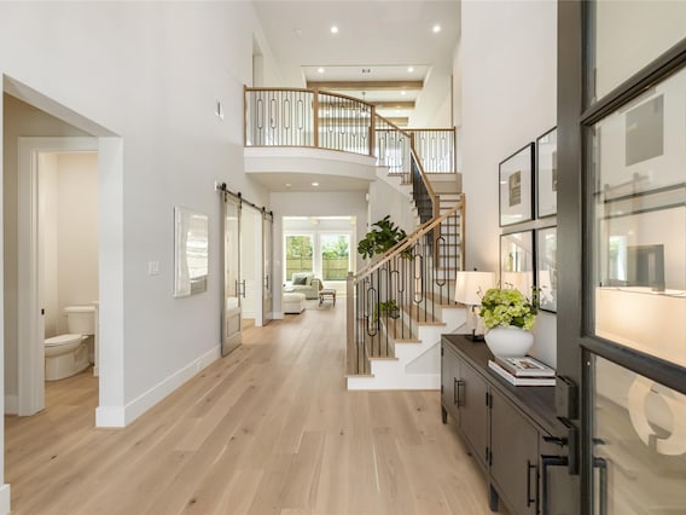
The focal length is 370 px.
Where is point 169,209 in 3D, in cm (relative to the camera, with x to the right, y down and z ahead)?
(-175, -48, 379)

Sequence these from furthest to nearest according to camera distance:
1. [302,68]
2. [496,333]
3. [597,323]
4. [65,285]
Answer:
[302,68]
[65,285]
[496,333]
[597,323]

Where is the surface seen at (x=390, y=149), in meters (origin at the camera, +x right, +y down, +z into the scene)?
(1.00, -2.25, 7.74)

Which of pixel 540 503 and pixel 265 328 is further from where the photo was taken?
pixel 265 328

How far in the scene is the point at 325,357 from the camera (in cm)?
513

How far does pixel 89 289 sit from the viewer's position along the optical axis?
15.9 feet

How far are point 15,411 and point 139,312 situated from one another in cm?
136

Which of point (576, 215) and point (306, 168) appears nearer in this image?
point (576, 215)

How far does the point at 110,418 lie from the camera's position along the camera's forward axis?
300 centimetres

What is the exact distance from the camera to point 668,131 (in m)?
0.67

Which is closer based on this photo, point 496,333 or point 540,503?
point 540,503

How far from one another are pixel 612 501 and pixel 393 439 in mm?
2128

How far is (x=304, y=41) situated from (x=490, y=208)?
21.2 ft

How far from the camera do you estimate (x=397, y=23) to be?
7246 mm

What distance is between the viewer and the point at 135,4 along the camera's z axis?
10.5 ft

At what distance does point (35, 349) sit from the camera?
10.7 ft

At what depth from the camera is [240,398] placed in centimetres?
363

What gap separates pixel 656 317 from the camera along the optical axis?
691 mm

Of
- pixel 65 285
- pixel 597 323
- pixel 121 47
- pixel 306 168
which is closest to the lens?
pixel 597 323

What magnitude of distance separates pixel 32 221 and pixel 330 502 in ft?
10.9

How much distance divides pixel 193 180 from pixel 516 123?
341cm

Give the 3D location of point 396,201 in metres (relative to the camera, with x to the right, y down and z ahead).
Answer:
(1.07, -1.11, 7.37)

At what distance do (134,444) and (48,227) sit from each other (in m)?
3.44
